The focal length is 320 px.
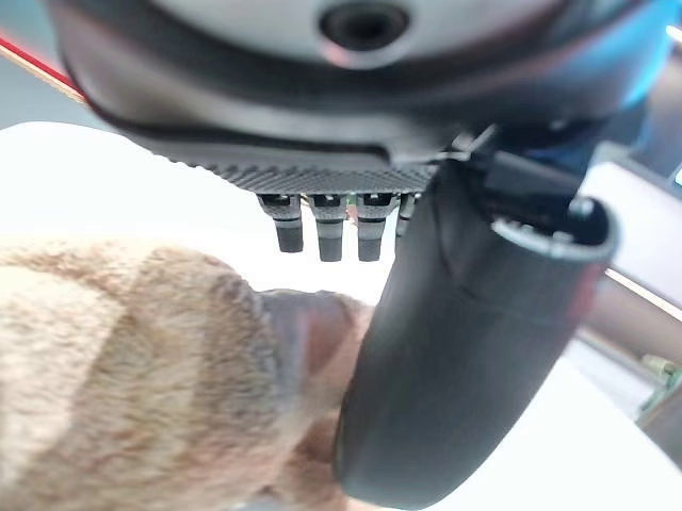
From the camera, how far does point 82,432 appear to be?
65 mm

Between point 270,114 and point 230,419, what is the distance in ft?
0.219

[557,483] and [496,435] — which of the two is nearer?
[496,435]

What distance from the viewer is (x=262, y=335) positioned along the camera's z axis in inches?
3.26

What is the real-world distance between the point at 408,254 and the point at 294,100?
3.3 cm

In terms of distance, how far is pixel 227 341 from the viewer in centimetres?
7.9

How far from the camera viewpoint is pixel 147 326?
7.5cm

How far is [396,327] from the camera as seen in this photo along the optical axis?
0.064 metres

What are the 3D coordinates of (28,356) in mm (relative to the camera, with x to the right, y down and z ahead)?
(-65, 17, 63)

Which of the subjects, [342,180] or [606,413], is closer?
[342,180]

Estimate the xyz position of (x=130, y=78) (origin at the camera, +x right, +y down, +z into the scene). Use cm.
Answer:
(-3.2, -2.8, 4.6)

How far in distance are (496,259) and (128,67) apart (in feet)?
0.194

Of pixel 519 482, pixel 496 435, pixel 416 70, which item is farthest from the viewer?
pixel 519 482

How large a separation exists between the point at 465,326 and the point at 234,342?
55mm

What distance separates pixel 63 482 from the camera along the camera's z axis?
0.063 metres

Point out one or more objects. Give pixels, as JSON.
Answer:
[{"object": "cloth", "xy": [118, 373]}]

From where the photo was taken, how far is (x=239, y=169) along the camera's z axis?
0.229 ft

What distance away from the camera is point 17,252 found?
70 mm
